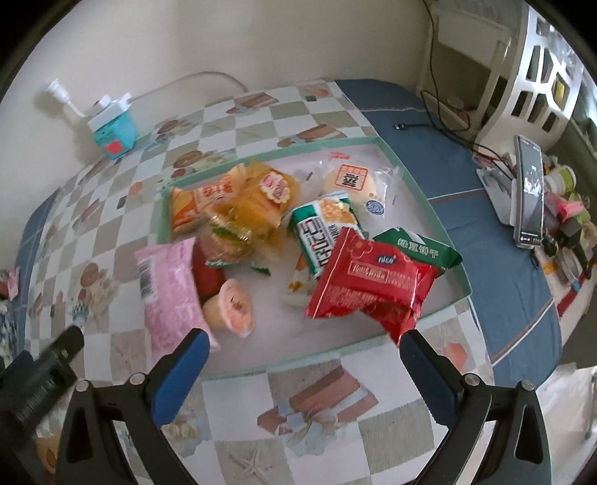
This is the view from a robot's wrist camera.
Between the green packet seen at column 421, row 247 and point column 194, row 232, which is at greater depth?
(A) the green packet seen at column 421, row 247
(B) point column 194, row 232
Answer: B
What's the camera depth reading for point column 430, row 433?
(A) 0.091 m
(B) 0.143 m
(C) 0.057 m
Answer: B
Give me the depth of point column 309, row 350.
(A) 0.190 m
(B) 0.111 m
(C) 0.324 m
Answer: A
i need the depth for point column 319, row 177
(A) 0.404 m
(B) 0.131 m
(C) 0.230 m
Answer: C
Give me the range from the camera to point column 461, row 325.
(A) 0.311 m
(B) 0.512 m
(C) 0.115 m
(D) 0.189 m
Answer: D
